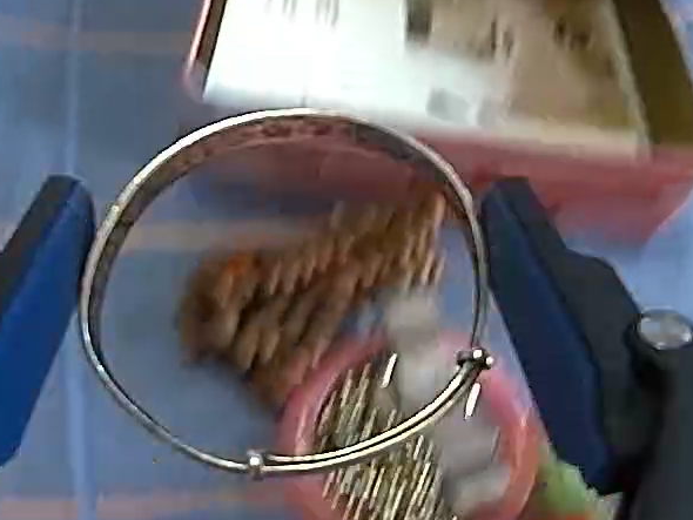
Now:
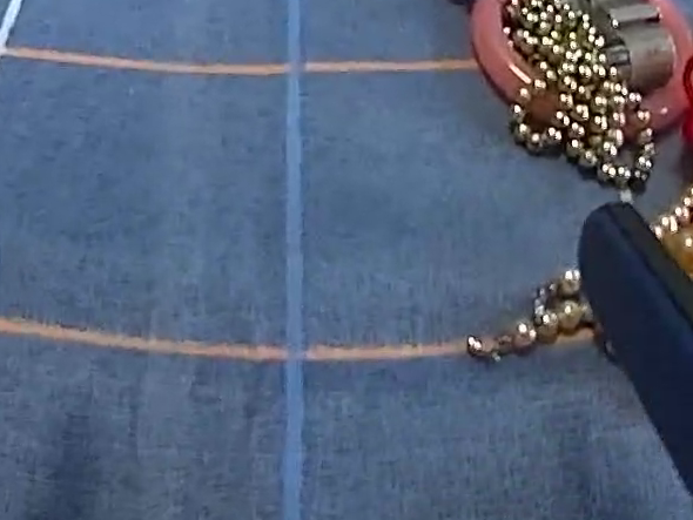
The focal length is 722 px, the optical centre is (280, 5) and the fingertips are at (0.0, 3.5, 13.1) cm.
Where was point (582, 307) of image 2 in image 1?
out of view
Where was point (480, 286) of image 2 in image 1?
out of view
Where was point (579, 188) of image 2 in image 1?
out of view
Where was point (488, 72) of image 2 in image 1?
[300, 515]
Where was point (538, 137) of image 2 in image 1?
out of view
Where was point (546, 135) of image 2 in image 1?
out of view
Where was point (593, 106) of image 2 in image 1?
out of view
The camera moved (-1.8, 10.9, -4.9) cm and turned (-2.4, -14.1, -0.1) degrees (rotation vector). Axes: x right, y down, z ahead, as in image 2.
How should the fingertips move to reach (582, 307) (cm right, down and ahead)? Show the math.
Match in image 1: out of view, so can't triangulate
Depth by eye ≈ 15.1 cm
Right of the camera ≈ 7.2 cm
Down from the camera ≈ 7.2 cm
Offset = (right, down, depth) - fingertips = (7.2, 7.2, 15.1) - (0.0, 3.5, 13.1) = (7.2, 3.7, 2.0) cm
Between the fingers? no
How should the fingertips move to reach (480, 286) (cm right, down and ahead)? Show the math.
Match in image 1: out of view, so can't triangulate
Depth by eye ≈ 16.1 cm
Right of the camera ≈ 4.9 cm
Down from the camera ≈ 6.8 cm
Offset = (right, down, depth) - fingertips = (4.9, 6.8, 16.1) - (0.0, 3.5, 13.1) = (4.9, 3.3, 3.0) cm
Between the fingers? no
